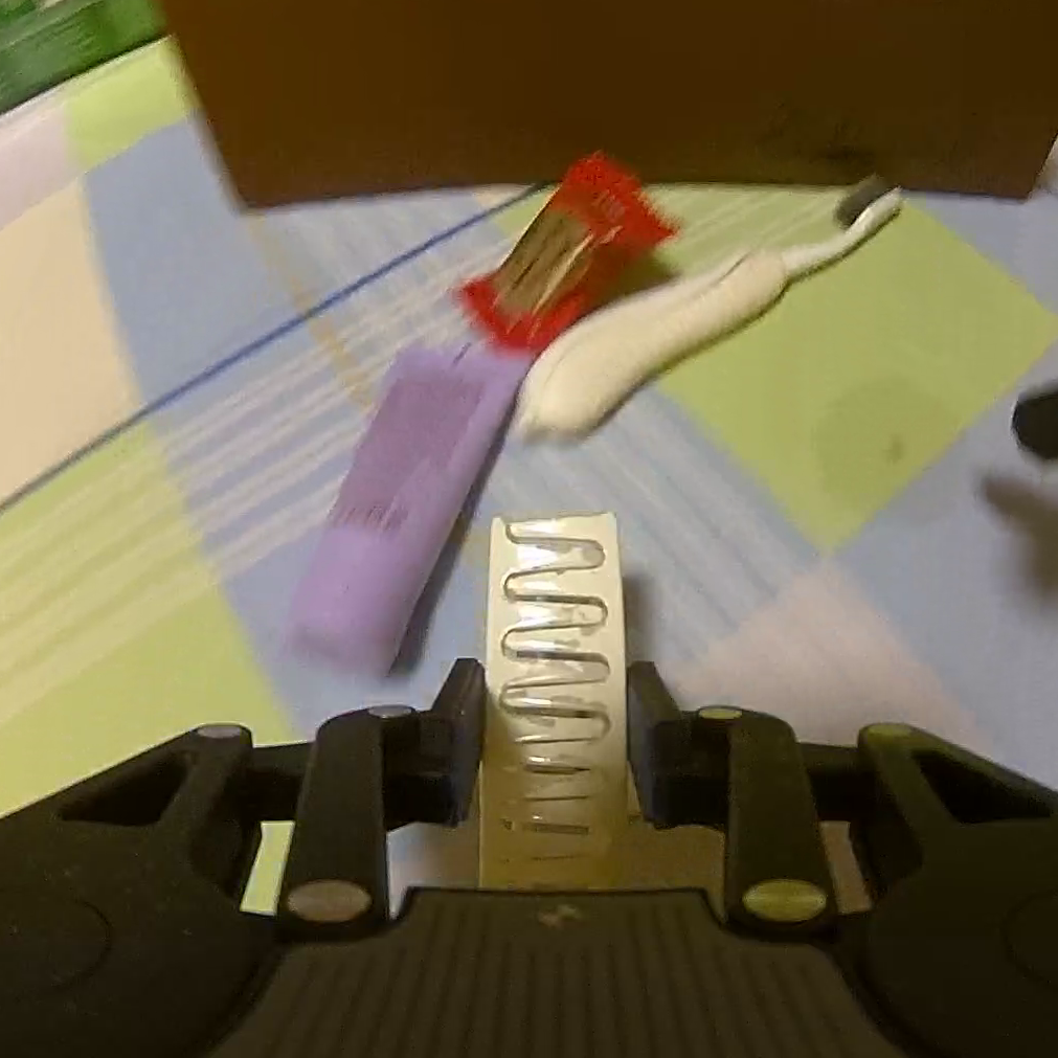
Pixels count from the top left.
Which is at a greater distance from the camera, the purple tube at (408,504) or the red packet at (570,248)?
Between the purple tube at (408,504) and the red packet at (570,248), the greater distance from the camera belongs to the red packet.

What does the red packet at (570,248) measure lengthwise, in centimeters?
From one end to the other, the red packet at (570,248) is roughly 6.9 centimeters.

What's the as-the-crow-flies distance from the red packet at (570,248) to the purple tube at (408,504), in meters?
Going straight from the red packet at (570,248) to the purple tube at (408,504) covers 0.092 meters.

